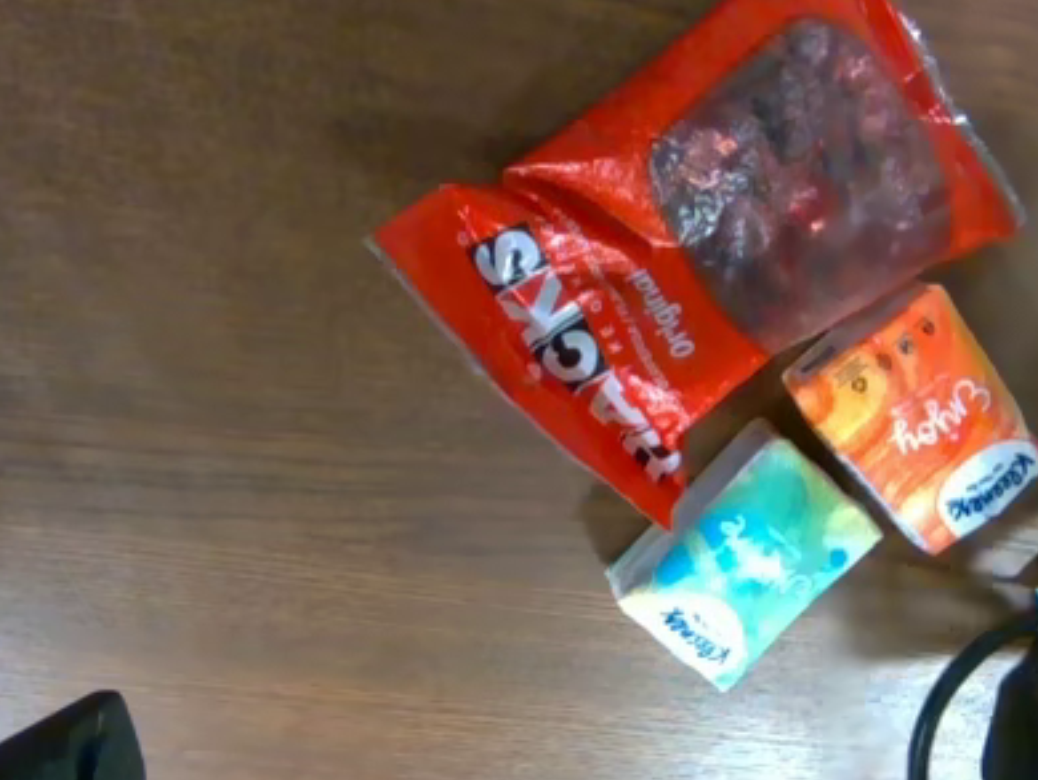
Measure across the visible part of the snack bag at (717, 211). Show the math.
Actual size ≈ 15.0 cm
Edge pixels: (504, 393), (918, 41)
Size in pixels = √((918 - 504)² + (393 - 41)²) = 543 px
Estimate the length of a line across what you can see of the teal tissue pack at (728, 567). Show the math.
Actual size ≈ 7.4 cm
Edge pixels: (658, 637), (824, 472)
Size in pixels = √((824 - 658)² + (637 - 472)²) = 234 px
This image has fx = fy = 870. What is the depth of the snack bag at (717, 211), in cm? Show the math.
Distance = focal length × actual size / size in pixels = 870 × 15.0 / 543 = 24.0 cm
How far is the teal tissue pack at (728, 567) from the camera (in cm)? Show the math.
Distance = focal length × actual size / size in pixels = 870 × 7.4 / 234 = 27.5 cm
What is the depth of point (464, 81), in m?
0.248
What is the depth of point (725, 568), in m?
0.269
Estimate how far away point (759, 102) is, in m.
0.228
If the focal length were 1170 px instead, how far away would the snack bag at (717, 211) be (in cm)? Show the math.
Distance = focal length × actual size / size in pixels = 1170 × 15.0 / 543 = 32.3 cm
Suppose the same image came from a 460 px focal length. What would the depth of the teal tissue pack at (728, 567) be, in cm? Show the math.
Distance = focal length × actual size / size in pixels = 460 × 7.4 / 234 = 14.5 cm
